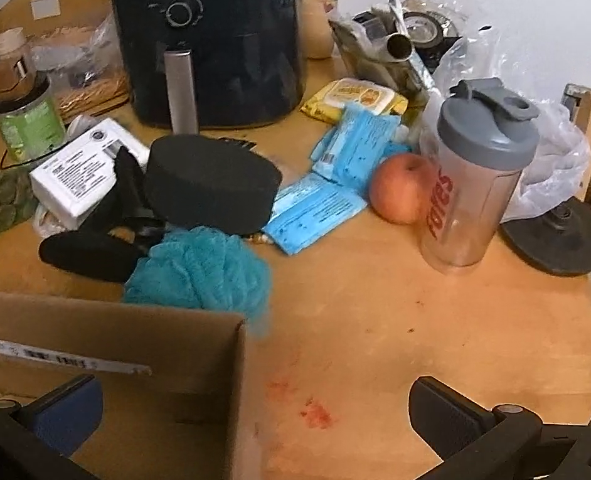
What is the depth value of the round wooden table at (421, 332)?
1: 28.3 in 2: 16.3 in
2
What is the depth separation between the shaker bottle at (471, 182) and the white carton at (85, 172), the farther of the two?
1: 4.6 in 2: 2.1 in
1
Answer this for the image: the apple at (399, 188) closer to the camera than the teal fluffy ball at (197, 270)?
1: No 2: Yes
1
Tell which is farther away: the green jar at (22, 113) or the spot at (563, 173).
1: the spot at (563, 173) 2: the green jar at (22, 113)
2
